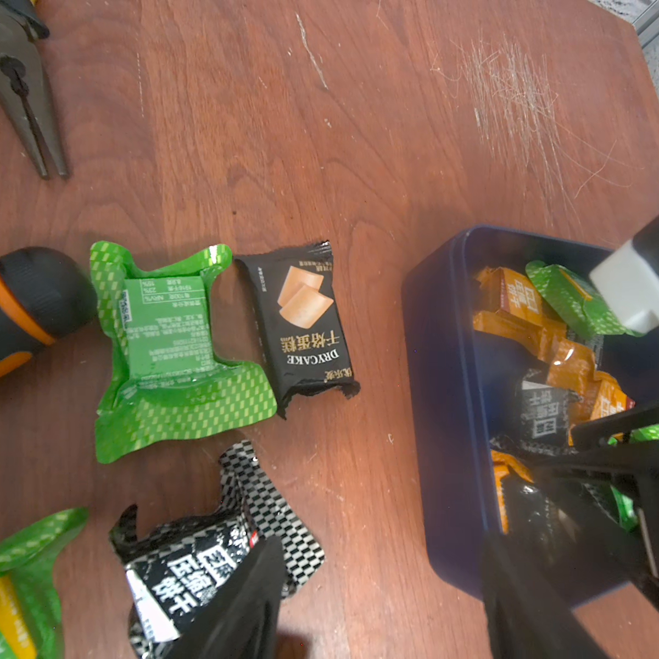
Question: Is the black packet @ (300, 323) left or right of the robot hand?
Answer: left

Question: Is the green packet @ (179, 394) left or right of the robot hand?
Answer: left

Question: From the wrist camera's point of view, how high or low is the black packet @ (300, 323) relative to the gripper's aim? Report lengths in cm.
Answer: up by 1

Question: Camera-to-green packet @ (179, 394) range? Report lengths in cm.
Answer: 16

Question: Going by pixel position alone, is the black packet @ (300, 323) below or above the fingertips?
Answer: above

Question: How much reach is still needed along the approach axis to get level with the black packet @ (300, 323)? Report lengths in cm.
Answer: 11

